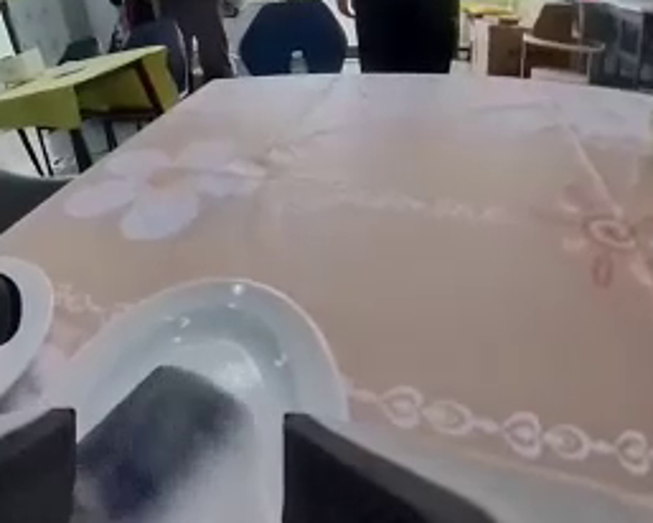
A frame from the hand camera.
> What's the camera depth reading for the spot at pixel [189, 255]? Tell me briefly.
I'd estimate 9.1 in.
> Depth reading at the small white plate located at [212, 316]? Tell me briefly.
That's 7.1 in.
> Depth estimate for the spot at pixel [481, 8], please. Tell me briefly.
Around 129.2 in.
